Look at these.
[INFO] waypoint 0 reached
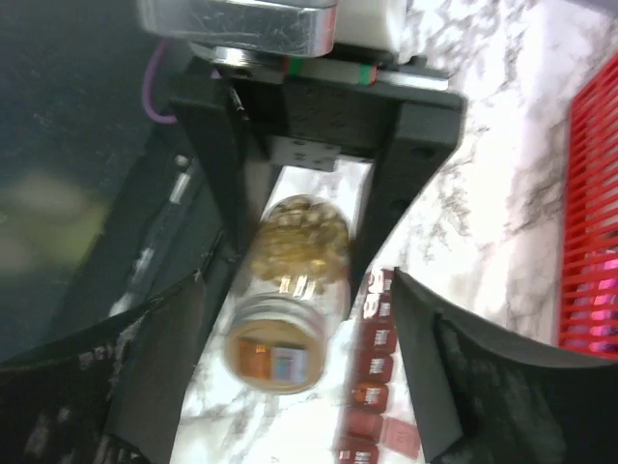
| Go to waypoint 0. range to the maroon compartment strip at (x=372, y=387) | 37.4 cm |
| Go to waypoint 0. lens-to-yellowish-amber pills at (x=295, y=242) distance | 16.8 cm |
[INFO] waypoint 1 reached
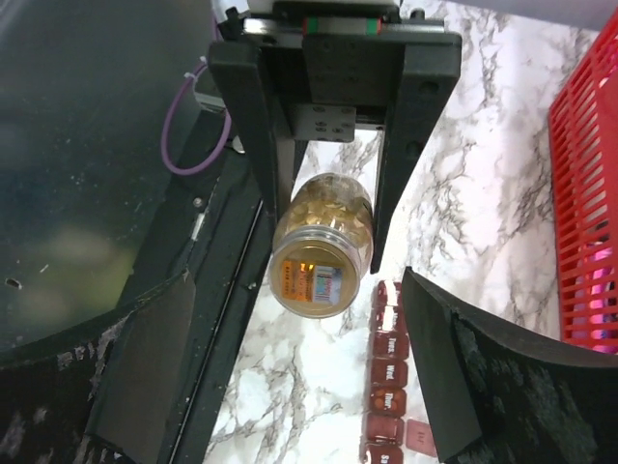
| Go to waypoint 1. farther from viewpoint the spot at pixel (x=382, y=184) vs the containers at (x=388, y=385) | The containers at (x=388, y=385) |
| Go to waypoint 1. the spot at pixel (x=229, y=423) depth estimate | 41.4 cm |
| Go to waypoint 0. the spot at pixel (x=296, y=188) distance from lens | 44.3 cm |
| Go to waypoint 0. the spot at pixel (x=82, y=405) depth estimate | 7.0 cm |
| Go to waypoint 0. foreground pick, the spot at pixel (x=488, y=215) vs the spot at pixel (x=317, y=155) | The spot at pixel (x=317, y=155) |
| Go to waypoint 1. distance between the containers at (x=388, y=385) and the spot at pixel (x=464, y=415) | 33.6 cm |
